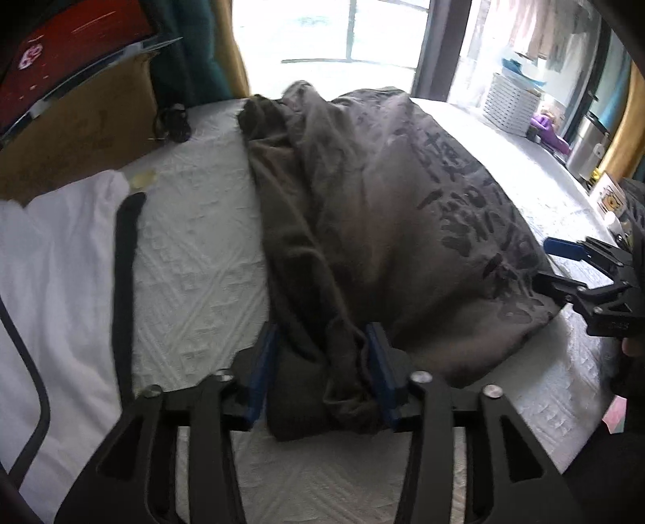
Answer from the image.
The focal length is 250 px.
Tell me the distance between the camera and the dark brown shirt near <403, 222>. I need it in mm. Reply in plain English.
=> Around 142 mm.
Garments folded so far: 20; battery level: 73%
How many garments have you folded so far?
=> I have folded 20 garments so far.
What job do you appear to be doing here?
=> Folding laundry
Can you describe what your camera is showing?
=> Black gripper jaws with blue tips reach toward a crumpled dark brown piece of clothing on a white quilted surface, with a white fabric item with a black edge to the left and bright windows behind.
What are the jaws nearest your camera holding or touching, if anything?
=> The blue-tipped jaws are at the near edge of the dark brown fabric and seem to be touching it.
